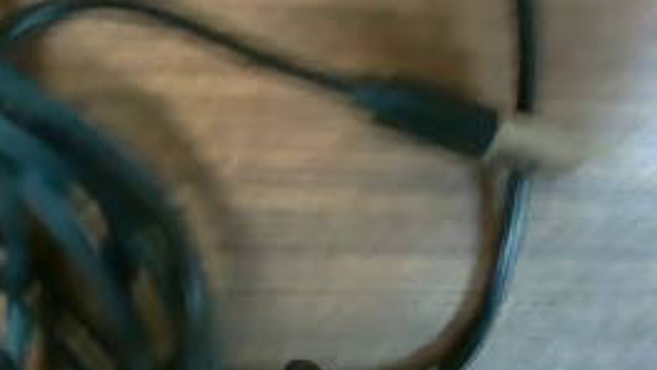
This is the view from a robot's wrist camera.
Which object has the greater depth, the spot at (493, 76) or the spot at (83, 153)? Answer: spot at (493, 76)
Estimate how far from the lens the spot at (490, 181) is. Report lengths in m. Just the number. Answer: 0.143
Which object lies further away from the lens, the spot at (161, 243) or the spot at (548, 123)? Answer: spot at (548, 123)
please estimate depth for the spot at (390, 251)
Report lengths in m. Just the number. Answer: 0.141
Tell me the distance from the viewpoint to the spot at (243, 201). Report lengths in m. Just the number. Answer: 0.130
